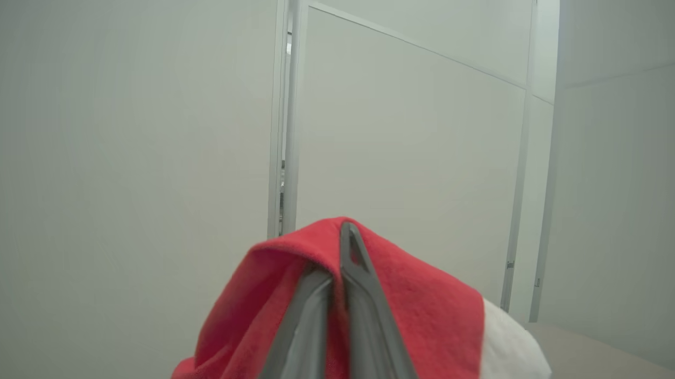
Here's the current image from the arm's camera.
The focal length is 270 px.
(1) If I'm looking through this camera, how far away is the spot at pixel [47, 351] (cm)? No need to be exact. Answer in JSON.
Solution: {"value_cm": 48}
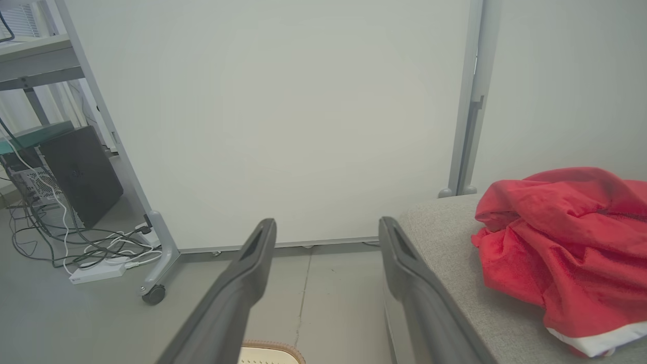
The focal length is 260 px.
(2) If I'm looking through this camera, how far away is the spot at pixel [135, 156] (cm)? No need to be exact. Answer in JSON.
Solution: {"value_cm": 76}
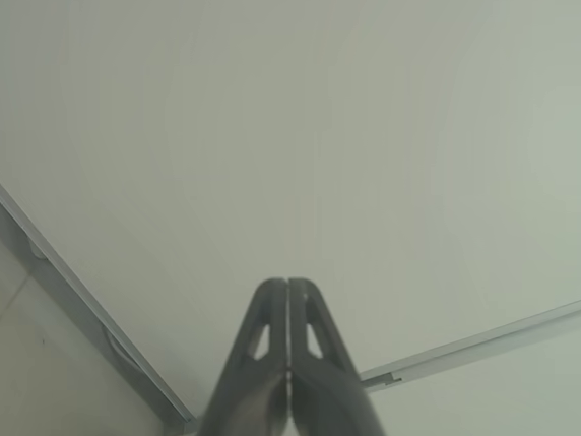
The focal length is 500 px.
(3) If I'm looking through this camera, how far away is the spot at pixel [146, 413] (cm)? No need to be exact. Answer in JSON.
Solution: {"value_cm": 101}
